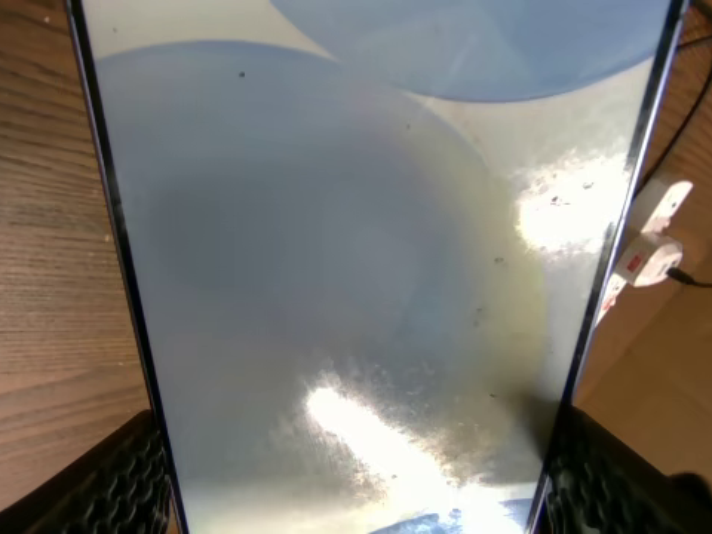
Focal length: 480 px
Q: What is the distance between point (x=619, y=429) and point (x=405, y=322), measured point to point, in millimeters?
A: 977mm
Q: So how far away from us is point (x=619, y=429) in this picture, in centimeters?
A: 88.5cm
